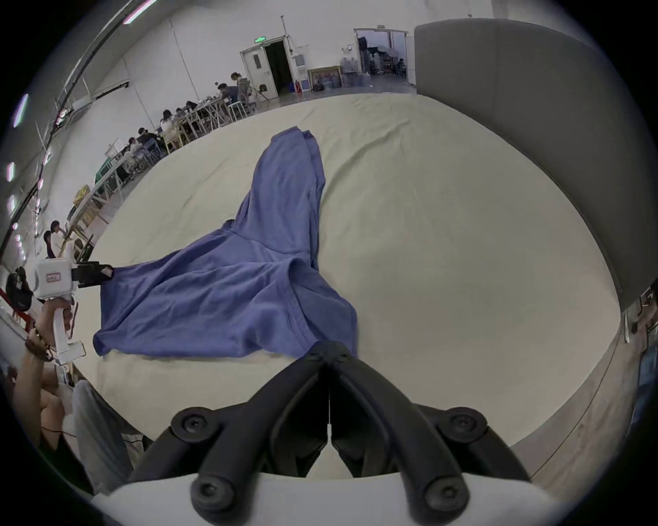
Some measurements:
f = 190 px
How far off is the spot at (221,384) from whoever took this picture? 17.3cm
depth of the spot at (243,348) 18.9cm
Please compute the straight-line distance between the spot at (221,384) and the spot at (233,283). 12.8cm
The spot at (233,283) and the spot at (202,244): which is further from the camera? the spot at (202,244)
Based on this photo, what's the distance between the spot at (484,359) and the spot at (449,184)? 28.9cm
